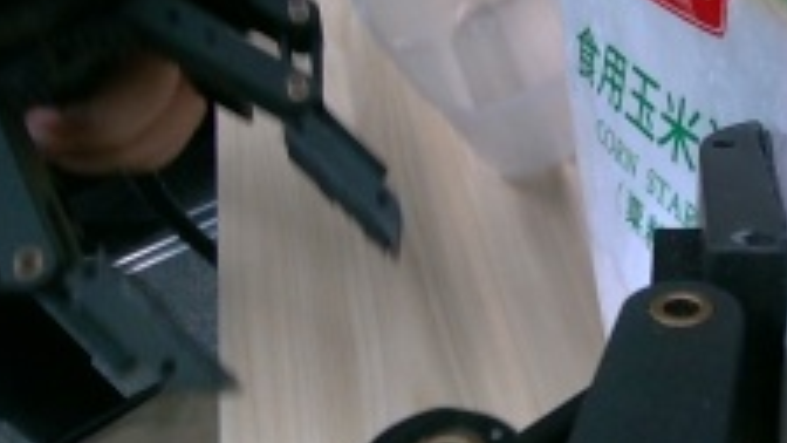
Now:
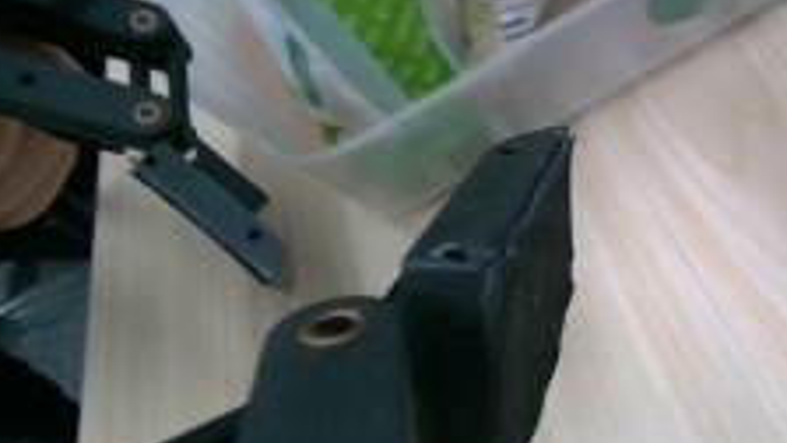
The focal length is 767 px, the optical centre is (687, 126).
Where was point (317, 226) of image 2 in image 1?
[437, 187]
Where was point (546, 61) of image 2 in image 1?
hidden
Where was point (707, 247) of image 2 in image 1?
out of view
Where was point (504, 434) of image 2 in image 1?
on the gripper
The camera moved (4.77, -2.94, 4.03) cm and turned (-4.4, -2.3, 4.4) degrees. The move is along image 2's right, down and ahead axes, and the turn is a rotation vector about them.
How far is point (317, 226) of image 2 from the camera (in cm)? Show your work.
In image 1: (437, 187)
Lens distortion: small
With the camera's turn undone = (437, 187) rotated by (4.4, 2.3, -4.4) degrees = (475, 145)
Parallax in x = 475 − 317 = 158 px
Pixels from centre = 475 − 687 = -212 px
Depth = (focal length × move right − pixels from centre × move ahead) / parallax = (767 × 4.77 − (-212) × 4.03) / 158 = (3658.59 − (-854.36)) / 158 = 4512.95 / 158 = 28.6 cm
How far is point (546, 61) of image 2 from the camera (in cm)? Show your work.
In image 1: hidden, so can't triangulate
Estimated depth ≈ 24.6 cm
